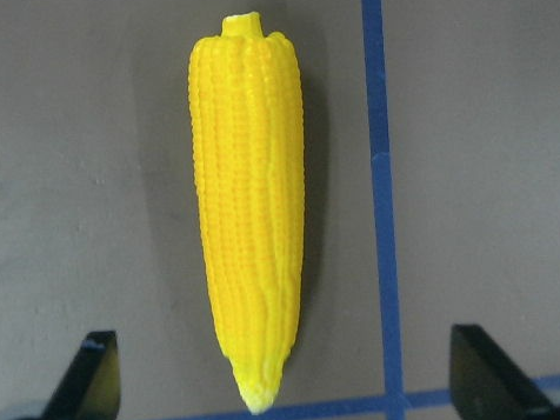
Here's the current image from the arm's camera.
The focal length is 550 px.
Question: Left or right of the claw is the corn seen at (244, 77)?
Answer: left

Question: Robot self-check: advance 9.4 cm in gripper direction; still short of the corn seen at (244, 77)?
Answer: no

